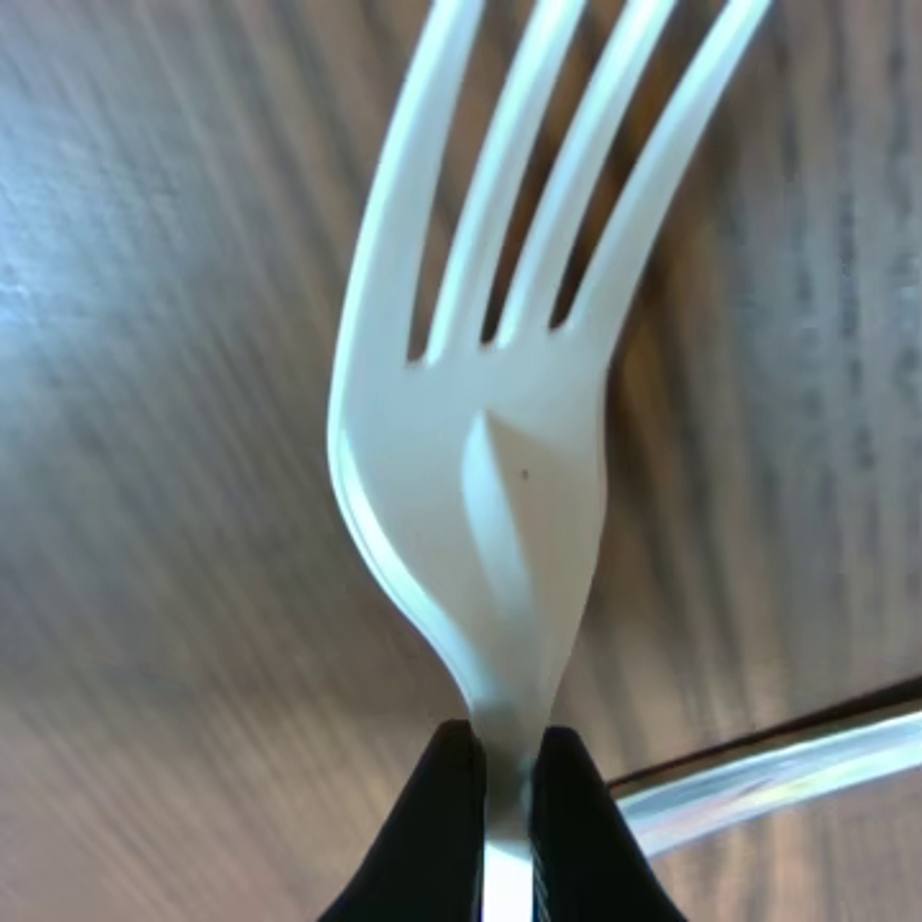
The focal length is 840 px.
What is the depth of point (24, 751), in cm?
10.9
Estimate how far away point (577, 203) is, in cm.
7.2
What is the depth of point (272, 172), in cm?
7.1
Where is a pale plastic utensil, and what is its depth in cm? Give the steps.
Position in the image: (467, 462)
Edges: (333, 382), (604, 453)
Size in the image = sqrt((604 - 333)^2 + (453 - 382)^2) = 280 px
Physical size ≈ 2.7 cm
Distance = focal length * physical size / size in the image = 840 * 2.7 / 280 = 8.1 cm
